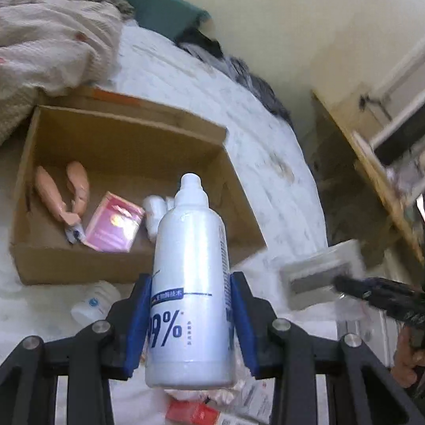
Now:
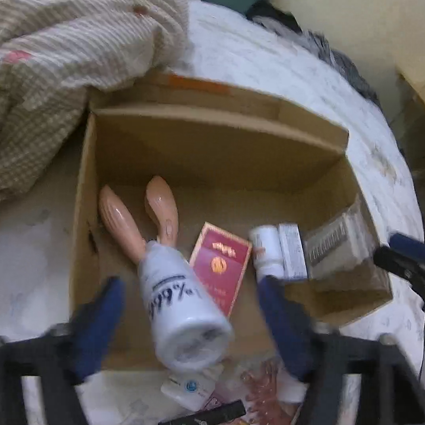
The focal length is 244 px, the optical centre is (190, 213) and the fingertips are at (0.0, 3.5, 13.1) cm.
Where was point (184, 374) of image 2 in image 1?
[86, 293]
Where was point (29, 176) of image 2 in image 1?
out of view
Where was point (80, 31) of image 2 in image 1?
[38, 50]
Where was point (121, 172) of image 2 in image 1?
[51, 155]
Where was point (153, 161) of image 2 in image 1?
[77, 149]
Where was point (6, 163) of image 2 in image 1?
out of view
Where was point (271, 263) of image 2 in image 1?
[158, 222]
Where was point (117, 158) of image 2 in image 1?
[51, 145]
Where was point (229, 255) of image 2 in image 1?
[125, 215]
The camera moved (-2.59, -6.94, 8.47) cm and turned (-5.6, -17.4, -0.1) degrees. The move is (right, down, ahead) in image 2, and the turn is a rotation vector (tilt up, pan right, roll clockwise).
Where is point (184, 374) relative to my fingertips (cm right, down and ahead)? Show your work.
Match in image 1: (86, 293)
Lens distortion: too large to triangulate
Estimated depth ≈ 16.6 cm
Right of the camera ≈ -0.5 cm
Down from the camera ≈ 13.0 cm
Offset = (right, down, depth) - fingertips = (-0.5, 13.0, 16.6) - (0.0, 3.5, 13.1) = (-0.5, 9.5, 3.5) cm
If I closed now, would that point be between the fingertips? no
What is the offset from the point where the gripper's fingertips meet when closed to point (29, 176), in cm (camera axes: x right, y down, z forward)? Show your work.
Match in image 1: out of view, so can't triangulate
Estimated depth ≈ 19.1 cm
Right of the camera ≈ -15.2 cm
Down from the camera ≈ -3.5 cm
Offset = (right, down, depth) - fingertips = (-15.2, -3.5, 19.1) - (0.0, 3.5, 13.1) = (-15.2, -7.0, 6.0) cm
If I closed now, would that point be between the fingertips? no
